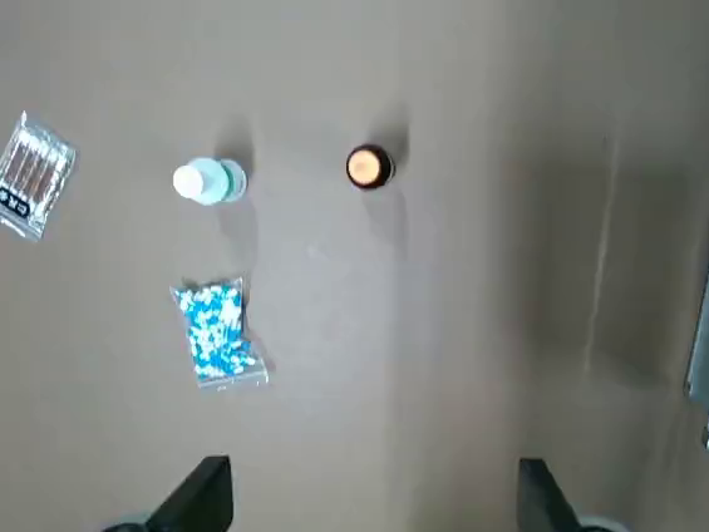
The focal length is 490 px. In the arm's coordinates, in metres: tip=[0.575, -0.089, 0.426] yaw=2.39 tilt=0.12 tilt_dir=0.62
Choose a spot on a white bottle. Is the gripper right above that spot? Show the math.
White bottle: at (207, 181)
Where the gripper would land: (410, 264)
Offset right in the picture: about -0.195 m
Offset up in the picture: about 0.096 m
Picture right, in the arm's axes = (cos(yaw), sin(yaw)) = (cos(2.39), sin(2.39)) = (-0.731, 0.683)
Picture up, in the arm's axes = (-sin(yaw), cos(yaw)) = (-0.683, -0.731)
Move = offset right * picture right + offset up * picture up = -0.195 * (-0.731, 0.683) + 0.096 * (-0.683, -0.731) = (0.077, -0.203) m
Target = tip + move = (0.575, -0.089) + (0.077, -0.203) = (0.652, -0.292) m
Distance to move = sqrt(0.077^2 + (-0.203)^2) = 0.217 m
Lined up (within 0.02 m)? 0.217 >= 0.02, so no
